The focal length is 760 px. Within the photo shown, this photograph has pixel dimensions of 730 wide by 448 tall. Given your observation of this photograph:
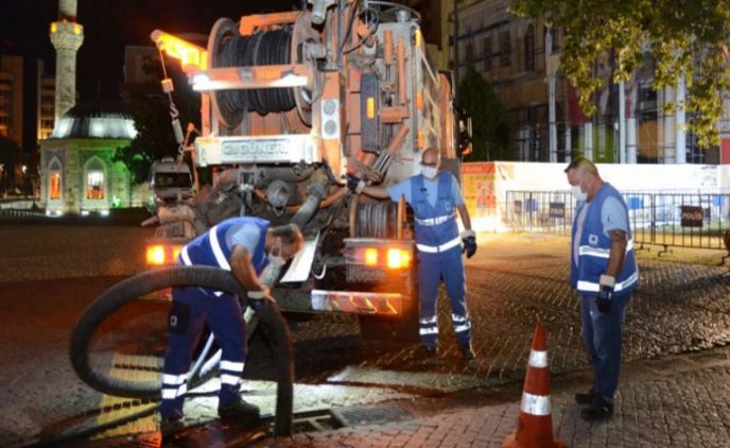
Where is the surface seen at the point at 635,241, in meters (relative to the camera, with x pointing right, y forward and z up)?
(6.54, 18.20, -0.42)

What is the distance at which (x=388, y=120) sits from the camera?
7.57 metres

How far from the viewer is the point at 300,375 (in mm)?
6639

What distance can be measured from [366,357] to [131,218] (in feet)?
129

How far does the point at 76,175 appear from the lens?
6280 centimetres

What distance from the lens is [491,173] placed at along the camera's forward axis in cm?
2171

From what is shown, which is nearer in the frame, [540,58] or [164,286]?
[164,286]

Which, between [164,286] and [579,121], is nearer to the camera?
[164,286]

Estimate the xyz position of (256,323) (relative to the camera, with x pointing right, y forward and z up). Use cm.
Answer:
(-87, 604, -79)

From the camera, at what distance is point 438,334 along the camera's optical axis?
811 cm

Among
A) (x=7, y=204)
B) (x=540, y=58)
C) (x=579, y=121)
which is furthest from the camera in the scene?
(x=7, y=204)

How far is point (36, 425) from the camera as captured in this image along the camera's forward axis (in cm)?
529

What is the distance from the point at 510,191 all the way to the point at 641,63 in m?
9.32

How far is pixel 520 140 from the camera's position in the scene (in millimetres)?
51402

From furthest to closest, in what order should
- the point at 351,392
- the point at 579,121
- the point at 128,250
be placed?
the point at 579,121 → the point at 128,250 → the point at 351,392

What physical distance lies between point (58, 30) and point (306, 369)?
2658 inches

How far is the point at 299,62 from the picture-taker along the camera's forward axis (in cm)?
702

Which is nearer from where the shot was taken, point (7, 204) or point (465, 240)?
point (465, 240)

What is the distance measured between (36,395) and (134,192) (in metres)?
60.9

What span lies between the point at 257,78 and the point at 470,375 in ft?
10.9

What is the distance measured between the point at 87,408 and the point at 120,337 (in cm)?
248

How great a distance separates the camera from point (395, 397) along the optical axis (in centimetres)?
595

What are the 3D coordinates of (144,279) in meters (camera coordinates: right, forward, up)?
(-1.39, 4.78, -0.35)
